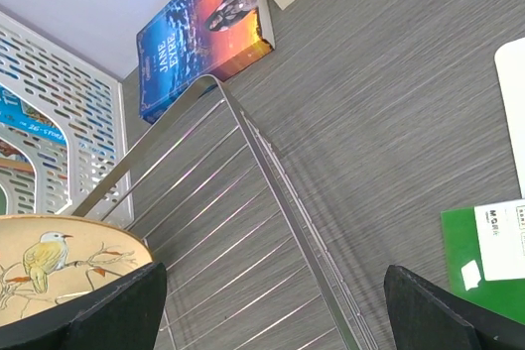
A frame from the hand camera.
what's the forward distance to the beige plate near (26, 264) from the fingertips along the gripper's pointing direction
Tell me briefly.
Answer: Roughly 13.3 centimetres.
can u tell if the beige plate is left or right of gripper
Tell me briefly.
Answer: Looks like left.
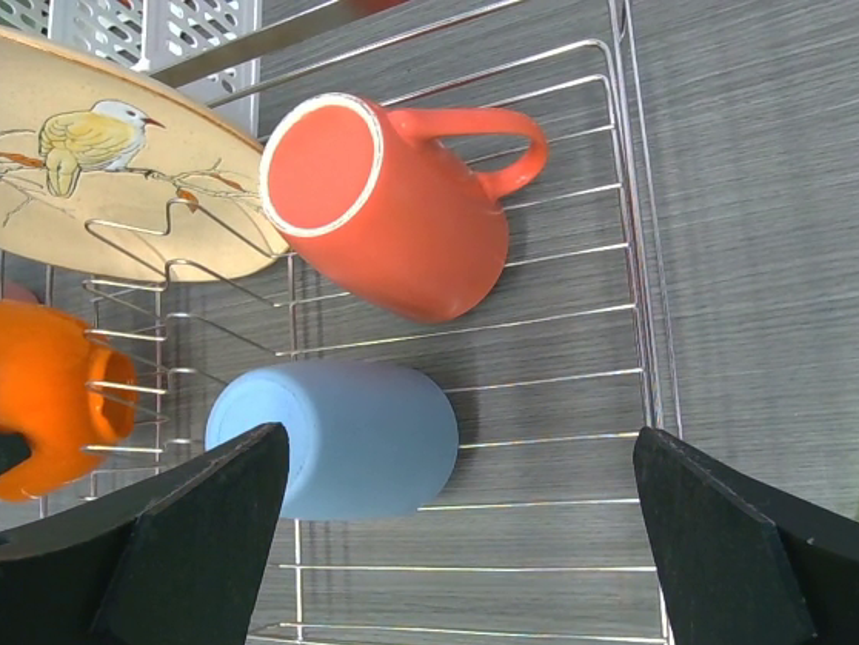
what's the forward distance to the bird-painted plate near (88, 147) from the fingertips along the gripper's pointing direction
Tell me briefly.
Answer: Roughly 18.2 centimetres.
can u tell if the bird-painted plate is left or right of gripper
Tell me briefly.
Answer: Looks like left.
